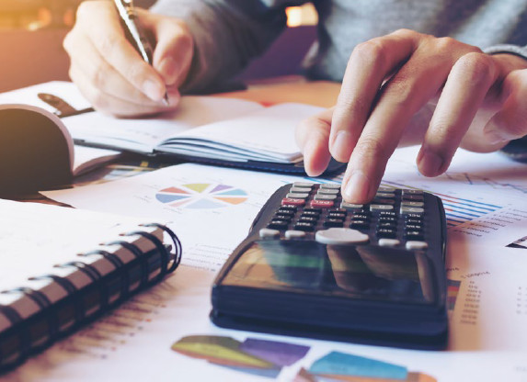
- Is the black calculator near (339, 268) out past 200 millimeters from the camera?
- yes
- The calculator display screen is it farther from camera than the calculator keypad?
- no
- If you measured from the camera, would pixel (37, 261) or pixel (202, 253) be closer?
- Pixel (37, 261).
- Could you work out the distance between the black calculator near (339, 268) and the calculator keypad near (349, 217)? A rough figure will do.
- About 52 millimeters.
- distance from pixel (37, 261) to the calculator display screen near (336, 271)? A rough figure will do.
- It comes to 103 millimeters.
- Distance of pixel (233, 277) from the lens? A rough figure will do.
- About 309 millimeters from the camera.
